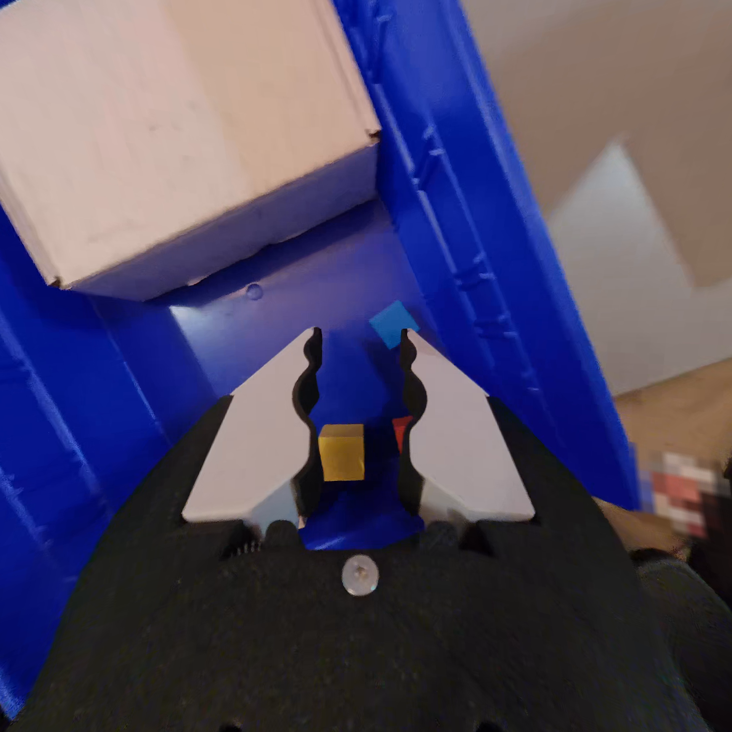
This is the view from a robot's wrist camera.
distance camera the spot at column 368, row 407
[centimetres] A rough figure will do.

19

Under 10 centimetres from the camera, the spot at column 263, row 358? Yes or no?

No.

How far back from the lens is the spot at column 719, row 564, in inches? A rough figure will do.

10

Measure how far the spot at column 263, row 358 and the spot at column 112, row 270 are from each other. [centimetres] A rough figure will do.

8

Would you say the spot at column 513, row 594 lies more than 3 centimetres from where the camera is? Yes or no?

Yes.

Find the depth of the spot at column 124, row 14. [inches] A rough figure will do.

5

